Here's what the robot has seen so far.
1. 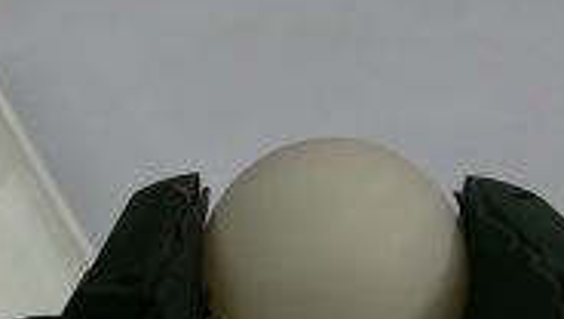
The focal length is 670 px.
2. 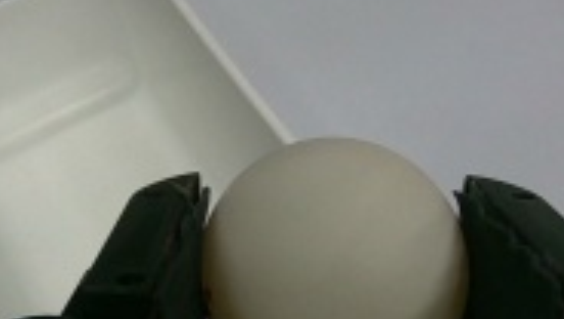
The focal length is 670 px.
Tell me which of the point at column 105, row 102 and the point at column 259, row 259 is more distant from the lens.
The point at column 105, row 102
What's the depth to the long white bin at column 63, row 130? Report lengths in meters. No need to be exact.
0.30 m
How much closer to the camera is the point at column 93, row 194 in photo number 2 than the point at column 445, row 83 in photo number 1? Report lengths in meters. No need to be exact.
0.06 m
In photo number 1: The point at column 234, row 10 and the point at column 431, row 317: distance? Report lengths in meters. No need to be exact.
0.30 m
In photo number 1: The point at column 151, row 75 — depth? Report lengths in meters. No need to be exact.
0.34 m
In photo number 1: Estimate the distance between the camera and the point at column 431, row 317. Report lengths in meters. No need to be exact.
0.09 m
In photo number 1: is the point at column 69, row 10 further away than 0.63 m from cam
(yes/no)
No
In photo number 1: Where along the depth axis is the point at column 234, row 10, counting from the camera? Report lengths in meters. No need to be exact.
0.37 m
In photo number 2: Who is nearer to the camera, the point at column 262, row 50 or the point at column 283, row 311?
The point at column 283, row 311
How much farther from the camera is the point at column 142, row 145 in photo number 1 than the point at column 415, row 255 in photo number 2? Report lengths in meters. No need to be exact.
0.22 m
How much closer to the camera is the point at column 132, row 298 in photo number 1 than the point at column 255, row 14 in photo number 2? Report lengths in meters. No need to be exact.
0.27 m
